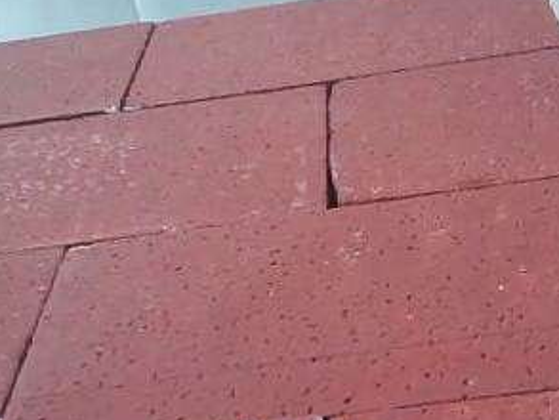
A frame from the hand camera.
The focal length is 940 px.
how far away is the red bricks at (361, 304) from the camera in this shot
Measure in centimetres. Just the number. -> 34.1
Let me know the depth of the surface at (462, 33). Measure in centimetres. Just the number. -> 51.4
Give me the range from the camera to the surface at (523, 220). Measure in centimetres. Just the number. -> 36.4
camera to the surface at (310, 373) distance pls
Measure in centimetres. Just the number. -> 31.7
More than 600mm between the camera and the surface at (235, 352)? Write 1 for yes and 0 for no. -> 0
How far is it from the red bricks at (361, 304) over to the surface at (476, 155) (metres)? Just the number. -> 0.107
